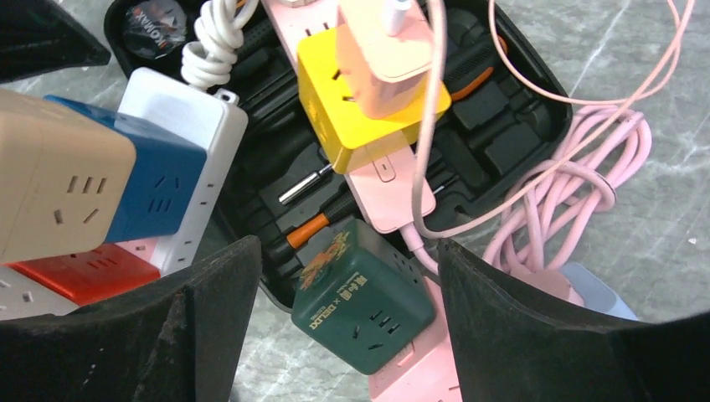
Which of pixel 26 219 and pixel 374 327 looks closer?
pixel 26 219

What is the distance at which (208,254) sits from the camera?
0.956 feet

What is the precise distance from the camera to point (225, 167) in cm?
24.9

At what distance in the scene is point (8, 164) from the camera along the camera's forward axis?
0.120 metres

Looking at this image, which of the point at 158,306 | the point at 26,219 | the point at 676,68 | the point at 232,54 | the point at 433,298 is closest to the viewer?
the point at 158,306

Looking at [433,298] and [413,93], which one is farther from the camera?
[433,298]

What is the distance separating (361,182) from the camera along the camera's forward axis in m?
0.227

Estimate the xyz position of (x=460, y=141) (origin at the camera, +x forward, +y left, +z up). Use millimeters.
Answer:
(268, -73, 42)

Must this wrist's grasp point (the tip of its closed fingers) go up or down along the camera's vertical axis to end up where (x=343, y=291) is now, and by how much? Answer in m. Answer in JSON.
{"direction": "down", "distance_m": 0.027}

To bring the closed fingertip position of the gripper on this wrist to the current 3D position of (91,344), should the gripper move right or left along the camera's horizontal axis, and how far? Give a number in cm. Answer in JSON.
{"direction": "left", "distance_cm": 3.7}

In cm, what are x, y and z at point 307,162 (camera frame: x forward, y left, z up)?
(27.6, 4.1, 2.8)

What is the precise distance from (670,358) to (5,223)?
0.596ft

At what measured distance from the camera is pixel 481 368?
9.4 centimetres

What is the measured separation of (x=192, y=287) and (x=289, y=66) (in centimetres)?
22.6

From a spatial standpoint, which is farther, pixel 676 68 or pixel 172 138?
pixel 676 68

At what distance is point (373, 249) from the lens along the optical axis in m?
0.191

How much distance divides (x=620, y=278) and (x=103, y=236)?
0.329 meters

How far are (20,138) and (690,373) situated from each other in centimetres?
17.6

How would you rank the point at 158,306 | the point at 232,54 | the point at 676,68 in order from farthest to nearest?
the point at 676,68 > the point at 232,54 > the point at 158,306

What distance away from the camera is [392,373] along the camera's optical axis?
19.1 cm

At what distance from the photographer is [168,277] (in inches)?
3.80

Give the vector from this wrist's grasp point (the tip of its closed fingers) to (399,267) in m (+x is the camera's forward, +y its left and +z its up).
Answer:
(0.052, -0.027, -0.019)

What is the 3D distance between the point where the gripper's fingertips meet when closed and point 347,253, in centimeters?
4.0

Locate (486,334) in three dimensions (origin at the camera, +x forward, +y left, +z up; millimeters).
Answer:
(90, -31, -34)

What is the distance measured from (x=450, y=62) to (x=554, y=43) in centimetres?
10.1

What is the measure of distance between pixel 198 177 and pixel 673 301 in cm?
34.2

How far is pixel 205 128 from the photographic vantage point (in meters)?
0.229
